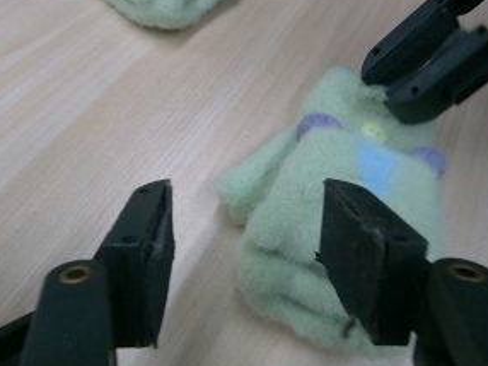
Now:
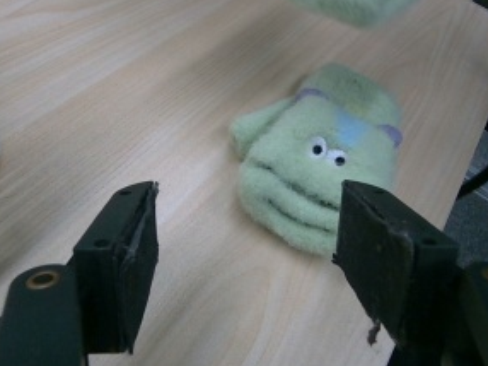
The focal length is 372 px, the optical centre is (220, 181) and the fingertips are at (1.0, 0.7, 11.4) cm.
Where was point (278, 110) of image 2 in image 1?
[278, 153]
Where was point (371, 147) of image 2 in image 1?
[407, 191]
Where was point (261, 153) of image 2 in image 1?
[262, 234]
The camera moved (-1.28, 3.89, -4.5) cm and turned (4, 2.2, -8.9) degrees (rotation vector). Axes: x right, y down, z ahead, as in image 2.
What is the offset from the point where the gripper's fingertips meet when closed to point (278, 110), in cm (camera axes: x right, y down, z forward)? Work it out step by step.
In image 1: (278, 153)
Lens distortion: small
Corrected for the turn = (278, 153) rotated by (-4, -2.2, 8.9) degrees = (265, 187)
Shift in y = 187 − 110 = 77 px
Pixels from centre = 187 − 181 = 6 px
Depth = (focal length × move down − pixels from centre × move ahead) / shift = (372 × 3.89 − 6 × (-4.5)) / 77 = (1447.08 − (-27)) / 77 = 1474.08 / 77 = 19.1 cm
Right of the camera = (x − centre x) × depth / focal length = (278 − 220) × 19.1 / 372 = 3.0 cm
Down from the camera = (y − centre y) × depth / focal length = (110 − 181) × 19.1 / 372 = -3.6 cm
From the fingertips = (right, down, depth) − fingertips = (3.0, -3.6, 19.1) − (1.0, 0.7, 11.4) = (2.0, -4.3, 7.7) cm
Between the fingers? no
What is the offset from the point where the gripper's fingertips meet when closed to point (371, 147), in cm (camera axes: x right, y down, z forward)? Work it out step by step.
In image 1: (407, 191)
Lens distortion: small
Corrected for the turn = (407, 191) rotated by (-4, -2.2, 8.9) degrees = (385, 244)
Shift in y = 244 − 147 = 97 px
Pixels from centre = 244 − 181 = 63 px
Depth = (focal length × move down − pixels from centre × move ahead) / shift = (372 × 3.89 − 63 × (-4.5)) / 97 = (1447.08 − (-283.5)) / 97 = 1730.58 / 97 = 17.8 cm
Right of the camera = (x − centre x) × depth / focal length = (371 − 220) × 17.8 / 372 = 7.2 cm
Down from the camera = (y − centre y) × depth / focal length = (147 − 181) × 17.8 / 372 = -1.6 cm
From the fingertips = (right, down, depth) − fingertips = (7.2, -1.6, 17.8) − (1.0, 0.7, 11.4) = (6.2, -2.3, 6.4) cm
Between the fingers? no
